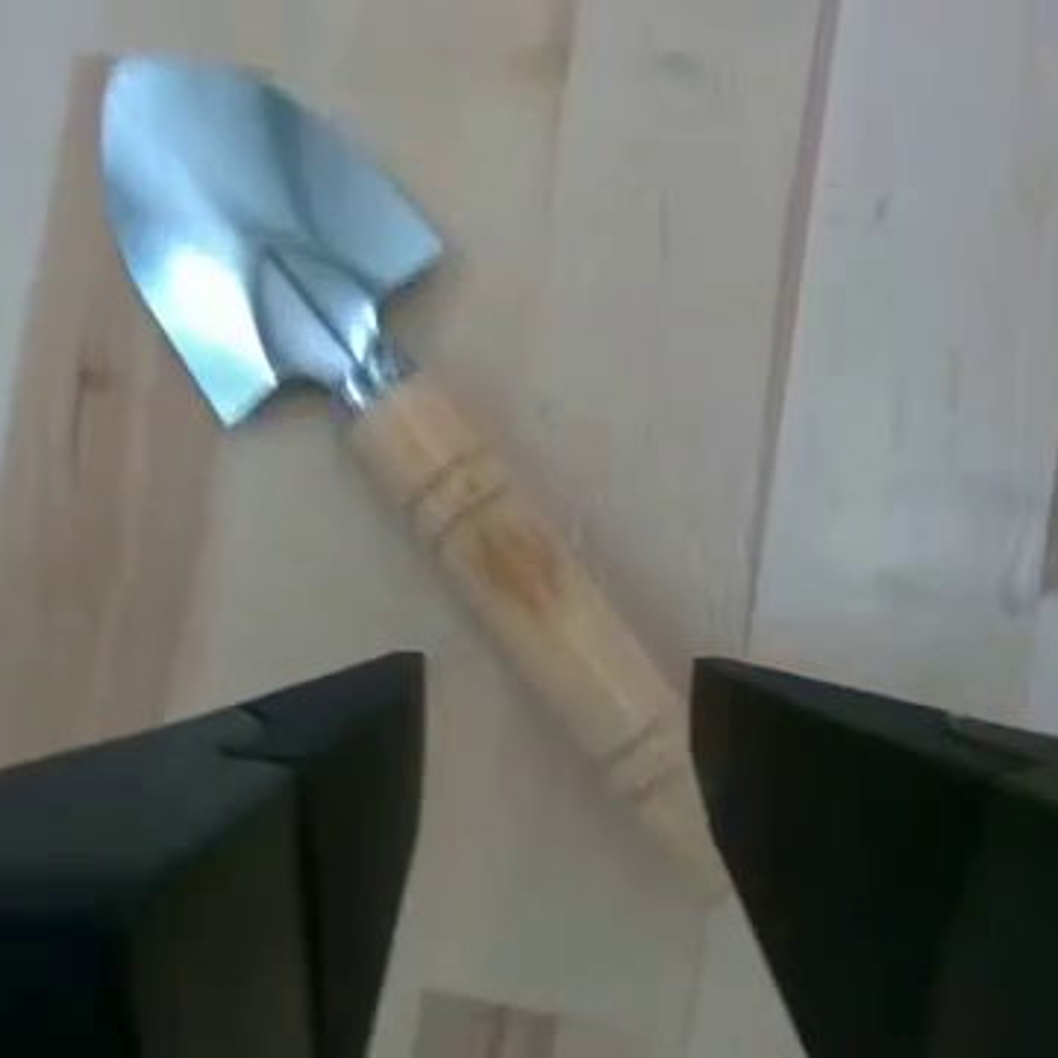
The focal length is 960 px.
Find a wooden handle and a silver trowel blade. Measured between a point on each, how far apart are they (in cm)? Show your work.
Wooden handle: at (524, 586), depth ~ 15.9 cm
Silver trowel blade: at (271, 233), depth ~ 16.7 cm
Difference in the image plane ~ 7.5 cm
Depth difference = 16.7 - 15.9 = 0.8 cm
Total distance = sqrt(difference in the image plane**2 + depth difference**2) = sqrt(7.5**2 + 0.8**2) = 7.5 cm
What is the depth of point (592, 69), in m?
0.16
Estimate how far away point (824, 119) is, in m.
0.16
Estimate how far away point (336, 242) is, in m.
0.17
